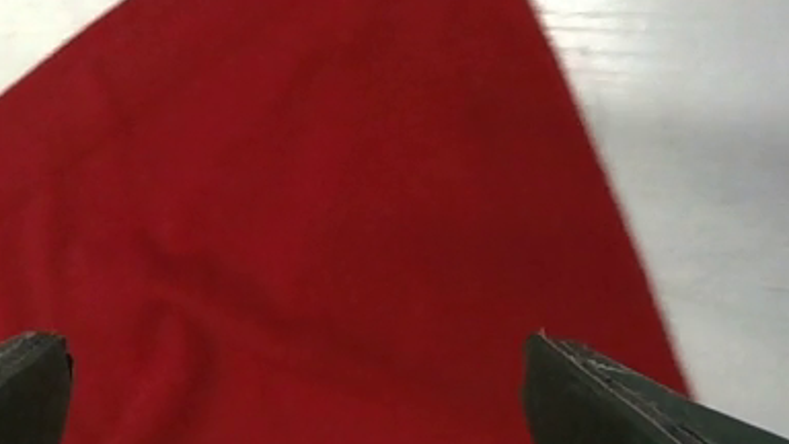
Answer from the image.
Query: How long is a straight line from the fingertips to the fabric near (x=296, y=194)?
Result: 0.096 m.
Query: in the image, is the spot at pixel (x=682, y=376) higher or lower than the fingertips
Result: Lower.
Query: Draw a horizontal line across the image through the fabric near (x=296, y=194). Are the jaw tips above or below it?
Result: Below.
